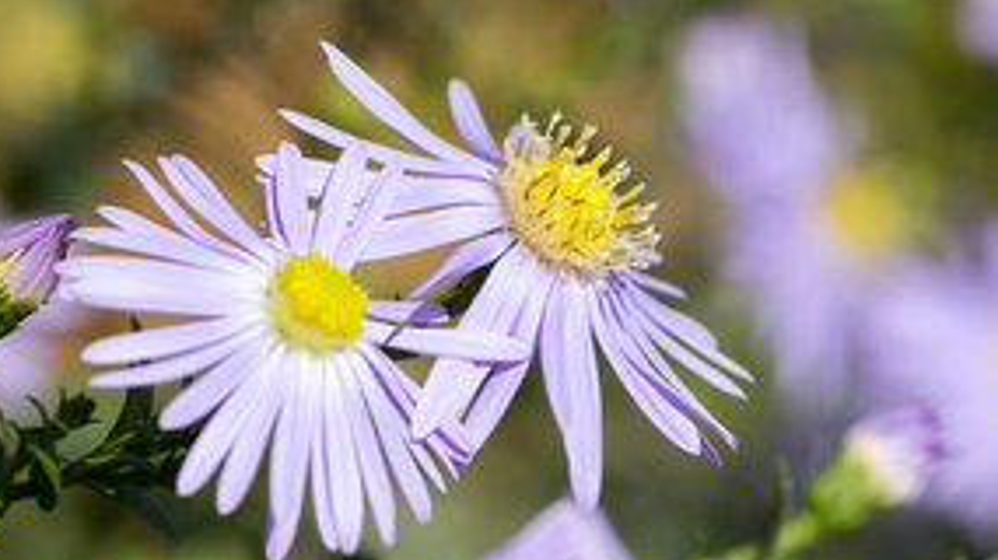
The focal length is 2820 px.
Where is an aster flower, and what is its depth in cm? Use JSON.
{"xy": [544, 278], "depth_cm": 13.8}
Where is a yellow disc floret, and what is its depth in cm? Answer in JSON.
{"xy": [572, 201], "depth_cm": 14.0}
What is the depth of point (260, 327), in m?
0.132
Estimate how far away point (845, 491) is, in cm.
16.4
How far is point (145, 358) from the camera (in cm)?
12.6
